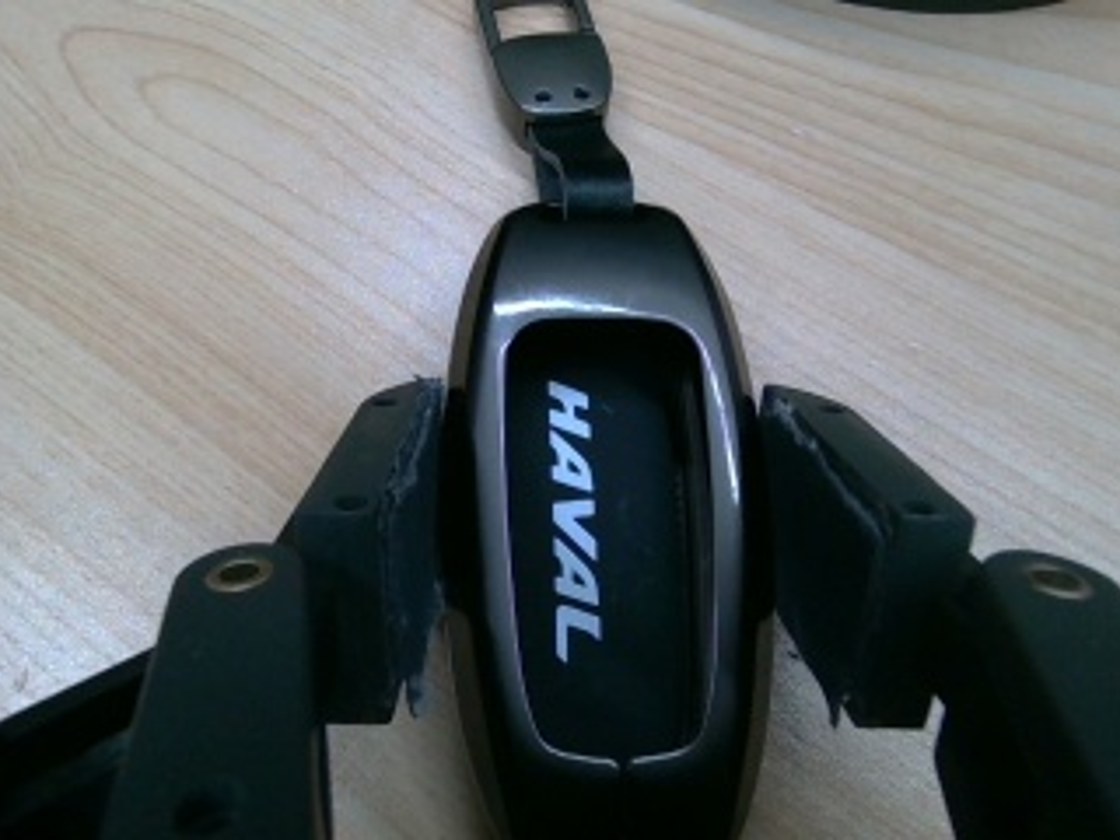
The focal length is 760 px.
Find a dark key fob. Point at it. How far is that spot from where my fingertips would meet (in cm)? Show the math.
Where the fingertips would meet: at (597, 463), depth ~ 11.2 cm
Dark key fob: at (607, 582), depth ~ 8.4 cm
Forward = object depth - fingertip depth = 8.4 - 11.2 = -2.8 cm
Right of the fingertips ~ -0.1 cm
Down from the fingertips ~ 1.2 cm
Straight-line distance = sqrt(forward**2 + right**2 + down**2) = sqrt((-2.8)**2 + (-0.1)**2 + 1.2**2) = 3.0 cm
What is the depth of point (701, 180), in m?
0.135
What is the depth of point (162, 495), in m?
0.111
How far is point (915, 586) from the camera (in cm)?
6.7
